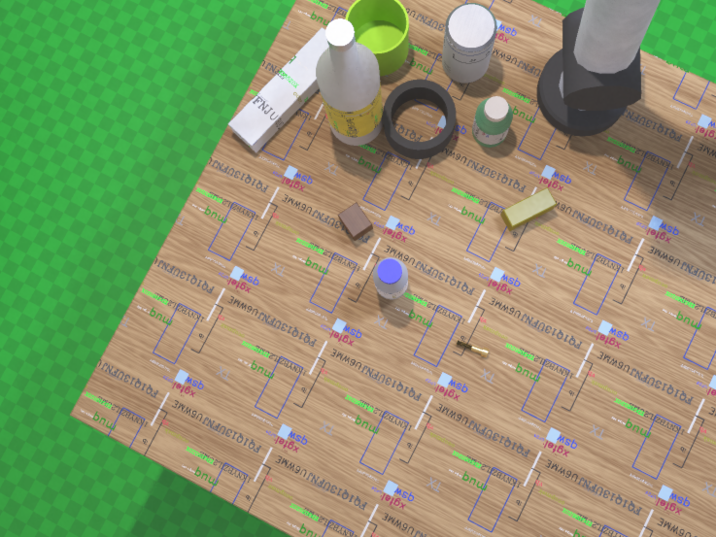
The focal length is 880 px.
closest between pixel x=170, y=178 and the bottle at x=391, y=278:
the bottle at x=391, y=278
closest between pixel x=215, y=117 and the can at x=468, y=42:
the can at x=468, y=42
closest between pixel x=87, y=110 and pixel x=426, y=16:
pixel x=426, y=16
